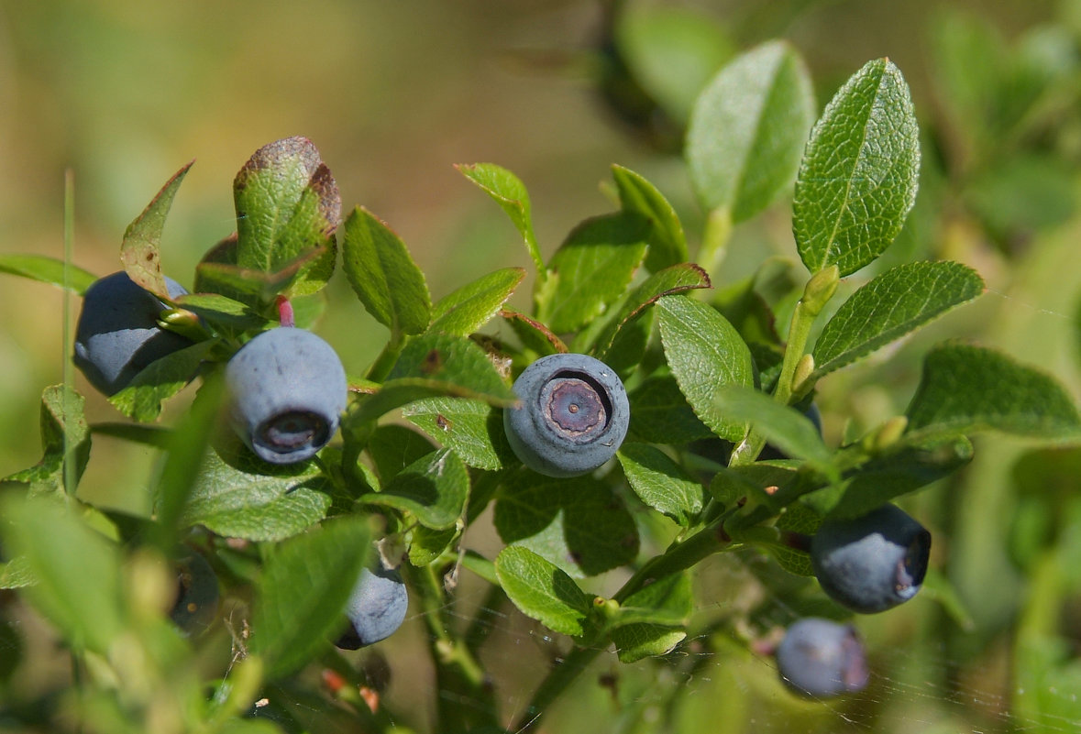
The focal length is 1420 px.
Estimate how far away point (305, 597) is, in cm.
8.1
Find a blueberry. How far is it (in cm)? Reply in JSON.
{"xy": [285, 393], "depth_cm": 8.9}
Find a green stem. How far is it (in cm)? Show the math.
Position in the image: (793, 351)
Endpoints: (744, 464), (832, 265)
Size in the image = sqrt((832 - 744)**2 + (464 - 265)**2) = 218 px
Real size ~ 1.5 cm
Distance from the camera = focal length * real size / size in the image = 1420 * 1.5 / 218 = 9.8 cm
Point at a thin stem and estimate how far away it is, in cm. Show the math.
Position in the image: (67, 328)
Endpoints: (67, 169), (67, 493)
Size in the image = 493 - 169 = 324 px
Real size ~ 2.2 cm
Distance from the camera = focal length * real size / size in the image = 1420 * 2.2 / 324 = 9.6 cm
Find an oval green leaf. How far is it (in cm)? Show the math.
Position in the image: (857, 170)
Endpoints: (832, 264), (887, 60)
Size in the image = sqrt((887 - 832)**2 + (264 - 60)**2) = 211 px
Real size ~ 1.5 cm
Distance from the camera = focal length * real size / size in the image = 1420 * 1.5 / 211 = 10.1 cm
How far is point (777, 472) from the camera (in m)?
0.092
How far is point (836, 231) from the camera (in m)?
0.104
